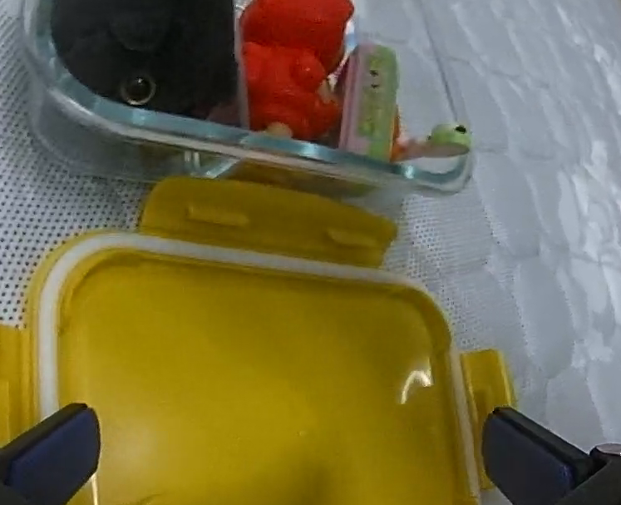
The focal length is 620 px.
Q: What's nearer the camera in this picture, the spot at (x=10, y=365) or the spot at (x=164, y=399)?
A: Closer: the spot at (x=10, y=365)
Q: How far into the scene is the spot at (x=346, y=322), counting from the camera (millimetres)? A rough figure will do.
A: 258 millimetres or so.
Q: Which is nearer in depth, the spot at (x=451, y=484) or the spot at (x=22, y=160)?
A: Closer: the spot at (x=22, y=160)
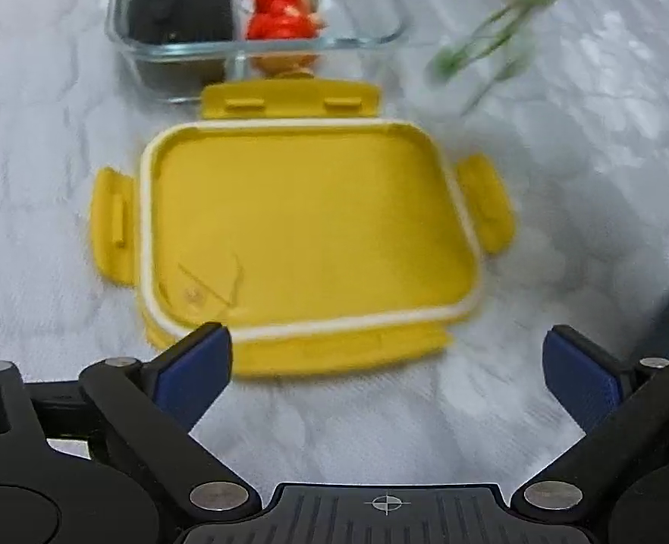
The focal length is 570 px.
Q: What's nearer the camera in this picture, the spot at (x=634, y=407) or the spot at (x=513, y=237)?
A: Closer: the spot at (x=634, y=407)
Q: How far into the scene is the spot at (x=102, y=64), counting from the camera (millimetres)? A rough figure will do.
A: 339 millimetres or so.
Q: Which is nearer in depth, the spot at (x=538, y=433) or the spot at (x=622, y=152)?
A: Closer: the spot at (x=538, y=433)
